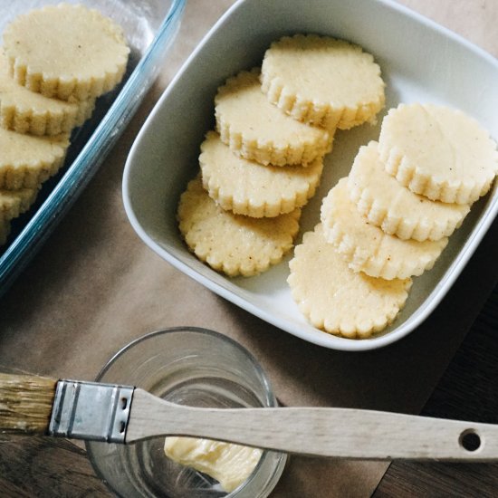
- the stack of dough disc at (272, 149) depth: 0.622 metres
- the brush metal ferrule depth: 0.535 metres
- the pale yellow dough round at (373, 241) depth: 0.602 metres
- point (180, 339) depth: 0.615 metres
- point (169, 190) depth: 0.642 metres
- point (237, 63) depth: 0.653 metres
